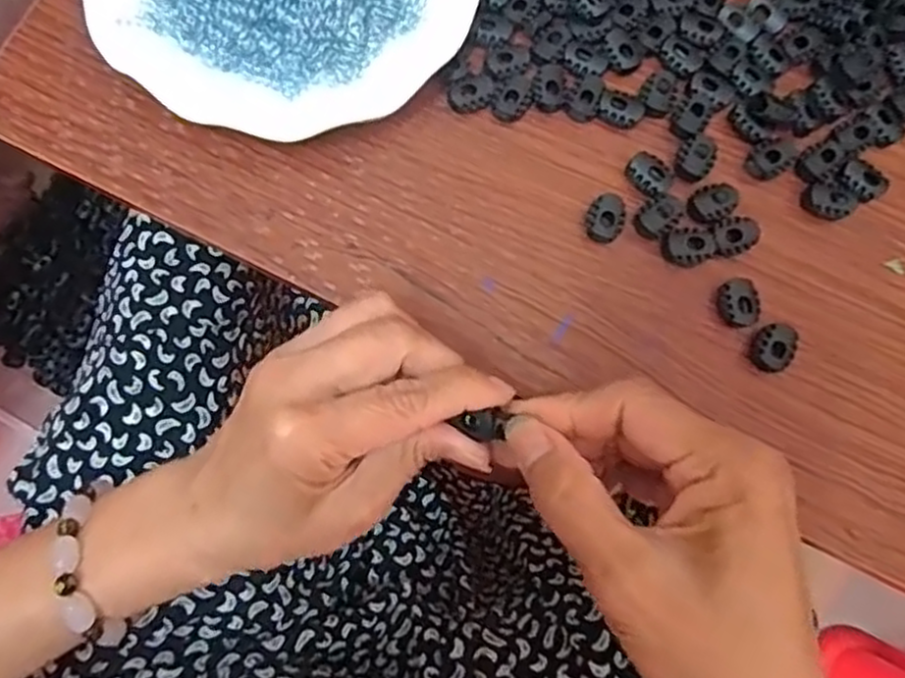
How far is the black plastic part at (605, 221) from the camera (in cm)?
34.5
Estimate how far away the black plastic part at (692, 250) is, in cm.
34.3
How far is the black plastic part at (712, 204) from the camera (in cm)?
34.9
